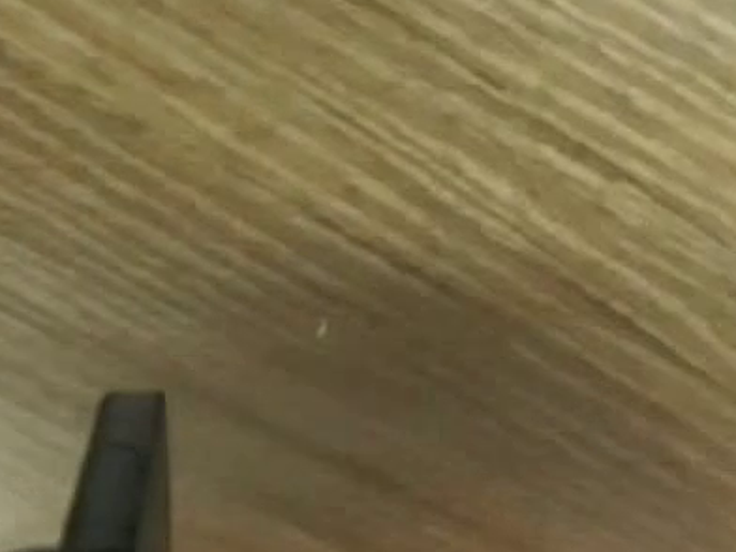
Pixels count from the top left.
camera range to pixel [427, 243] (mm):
231
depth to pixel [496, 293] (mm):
234
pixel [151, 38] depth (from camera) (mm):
218
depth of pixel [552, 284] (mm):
235
